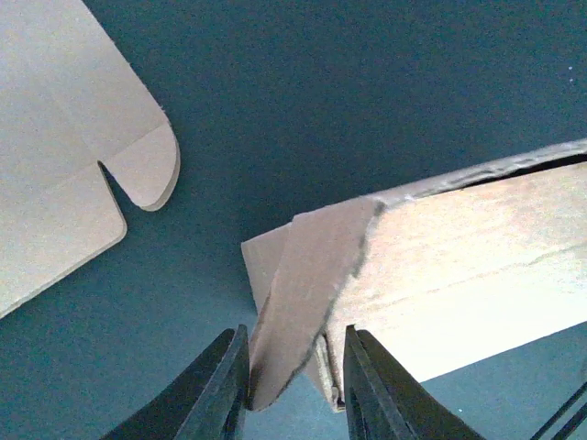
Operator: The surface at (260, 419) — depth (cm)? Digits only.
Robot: 27.6
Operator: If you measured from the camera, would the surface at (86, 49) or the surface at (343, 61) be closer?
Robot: surface at (86, 49)
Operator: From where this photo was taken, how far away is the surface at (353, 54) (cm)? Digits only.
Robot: 32.8
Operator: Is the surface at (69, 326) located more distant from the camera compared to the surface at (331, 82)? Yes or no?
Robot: No
